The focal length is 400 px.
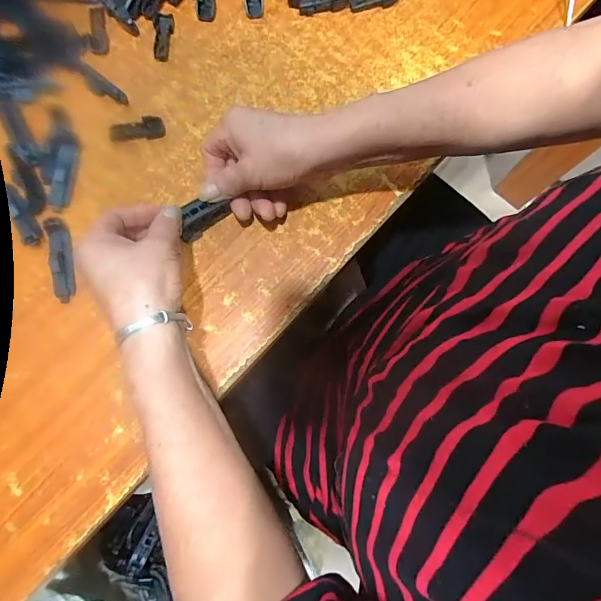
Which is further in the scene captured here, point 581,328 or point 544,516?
point 581,328

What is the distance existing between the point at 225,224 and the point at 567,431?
311 mm

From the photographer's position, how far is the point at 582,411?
0.478ft

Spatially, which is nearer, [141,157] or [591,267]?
[591,267]

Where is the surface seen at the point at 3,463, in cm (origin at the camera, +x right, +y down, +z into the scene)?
(-24.9, 13.6, 33.9)

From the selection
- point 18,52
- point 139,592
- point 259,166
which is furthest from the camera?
point 139,592

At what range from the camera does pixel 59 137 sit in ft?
1.277

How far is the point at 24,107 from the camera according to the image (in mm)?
396

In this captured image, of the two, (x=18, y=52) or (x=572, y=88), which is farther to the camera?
(x=18, y=52)

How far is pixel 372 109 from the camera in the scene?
11.33 inches

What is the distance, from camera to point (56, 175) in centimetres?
38.1

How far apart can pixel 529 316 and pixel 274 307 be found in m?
0.212

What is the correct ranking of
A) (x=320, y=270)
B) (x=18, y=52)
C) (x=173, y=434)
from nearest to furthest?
(x=173, y=434)
(x=320, y=270)
(x=18, y=52)

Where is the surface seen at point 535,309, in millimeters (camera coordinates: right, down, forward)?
(116, 4, 200)

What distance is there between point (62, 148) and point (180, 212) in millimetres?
154

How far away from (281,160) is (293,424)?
25.8 centimetres

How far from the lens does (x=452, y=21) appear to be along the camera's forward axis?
0.423m

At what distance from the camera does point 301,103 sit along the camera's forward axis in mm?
404

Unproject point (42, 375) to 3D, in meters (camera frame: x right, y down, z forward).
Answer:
(-0.226, 0.066, 0.355)

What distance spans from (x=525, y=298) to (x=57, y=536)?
38.3 centimetres

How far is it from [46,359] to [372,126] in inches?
13.19

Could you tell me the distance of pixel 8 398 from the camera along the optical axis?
35.2 cm

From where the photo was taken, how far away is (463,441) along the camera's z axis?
0.171m
